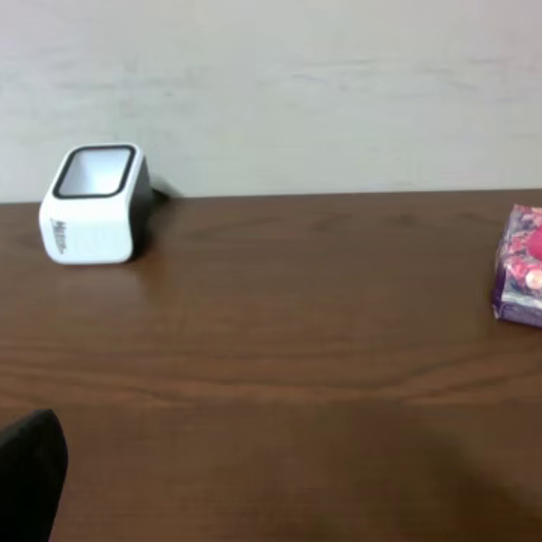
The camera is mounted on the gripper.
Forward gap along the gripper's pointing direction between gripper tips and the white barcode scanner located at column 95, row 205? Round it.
Roughly 14 inches.

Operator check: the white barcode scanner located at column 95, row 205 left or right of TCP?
Left.

